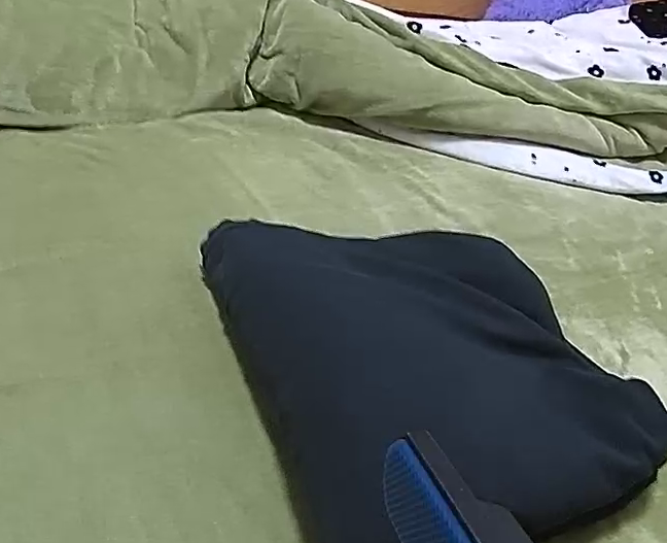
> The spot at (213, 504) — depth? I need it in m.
0.352m, roughly.
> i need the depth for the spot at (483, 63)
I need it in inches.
About 35.1in from the camera.
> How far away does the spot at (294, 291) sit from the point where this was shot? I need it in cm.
It's roughly 44.6cm from the lens.
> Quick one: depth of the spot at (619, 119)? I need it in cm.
Estimated at 88.2cm.
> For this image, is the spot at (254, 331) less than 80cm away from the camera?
yes
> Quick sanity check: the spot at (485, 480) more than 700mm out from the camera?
no
